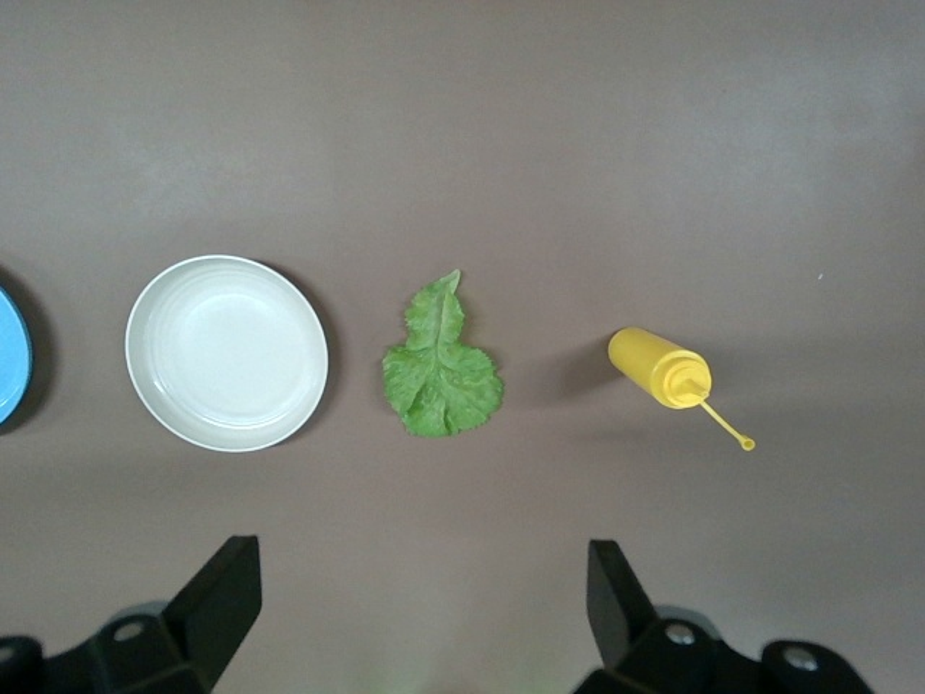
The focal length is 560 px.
Query: Before grasping the yellow squeeze bottle, what lateral and vertical alignment move is needed? No need to be exact. Don't use digits.
Result: seventeen centimetres right / one centimetre up
Query: Compute the depth of the green lettuce leaf in camera coordinates. No need to be exact. Don't use digits.
Result: fifty-seven centimetres
Query: Does the extended centerline of the gripper come within 1 centimetre of the green lettuce leaf? Write 1 for yes and 0 for no.
Result: 0
